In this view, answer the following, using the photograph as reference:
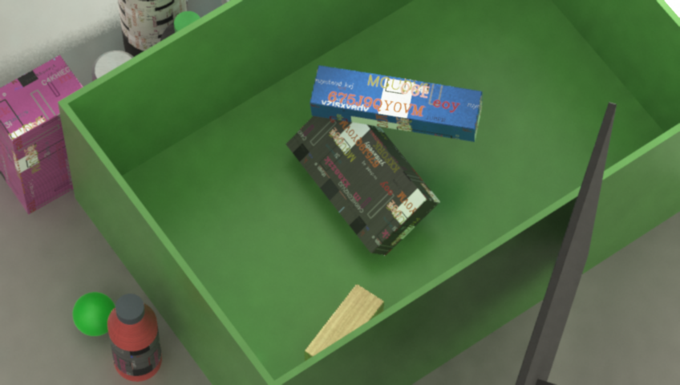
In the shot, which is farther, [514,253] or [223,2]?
[223,2]

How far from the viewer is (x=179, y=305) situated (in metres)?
2.892

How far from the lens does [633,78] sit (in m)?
3.097

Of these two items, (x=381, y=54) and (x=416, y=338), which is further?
(x=381, y=54)

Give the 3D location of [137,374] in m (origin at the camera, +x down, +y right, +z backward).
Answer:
(0.196, -0.218, -2.949)

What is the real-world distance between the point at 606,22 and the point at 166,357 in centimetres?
62.2

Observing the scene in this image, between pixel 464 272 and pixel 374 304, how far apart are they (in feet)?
0.609

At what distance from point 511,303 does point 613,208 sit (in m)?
0.152

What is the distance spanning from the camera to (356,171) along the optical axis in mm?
3019

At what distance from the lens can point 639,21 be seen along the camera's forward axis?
9.840 ft

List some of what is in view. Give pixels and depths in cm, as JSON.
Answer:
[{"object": "ball", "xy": [92, 313], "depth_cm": 295.1}, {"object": "box", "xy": [36, 134], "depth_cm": 292.3}]

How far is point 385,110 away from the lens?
2987 millimetres

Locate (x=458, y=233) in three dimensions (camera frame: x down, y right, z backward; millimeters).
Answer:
(45, 132, -3045)

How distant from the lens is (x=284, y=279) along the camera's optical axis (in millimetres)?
3018

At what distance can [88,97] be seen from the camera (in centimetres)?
288.9

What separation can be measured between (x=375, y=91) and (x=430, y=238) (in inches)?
7.05

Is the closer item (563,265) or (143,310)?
(563,265)

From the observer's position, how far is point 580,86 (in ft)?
10.276
